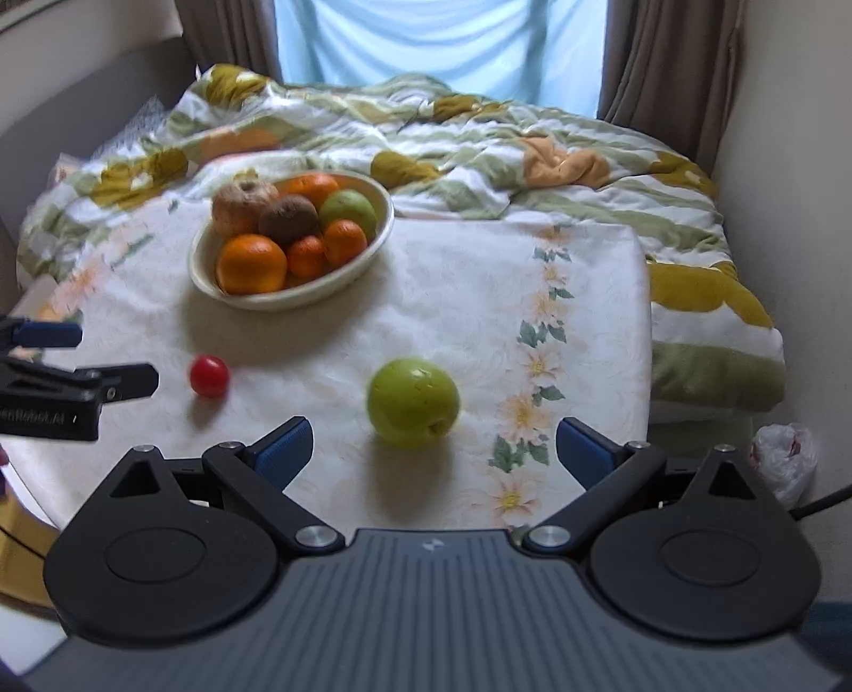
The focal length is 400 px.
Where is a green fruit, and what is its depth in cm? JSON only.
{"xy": [412, 400], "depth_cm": 20.4}
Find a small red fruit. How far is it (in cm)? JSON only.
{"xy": [208, 373], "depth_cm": 24.1}
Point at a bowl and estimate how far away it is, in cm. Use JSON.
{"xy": [205, 248], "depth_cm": 33.1}
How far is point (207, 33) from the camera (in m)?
1.10
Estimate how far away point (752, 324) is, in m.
0.38
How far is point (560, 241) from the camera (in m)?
0.36
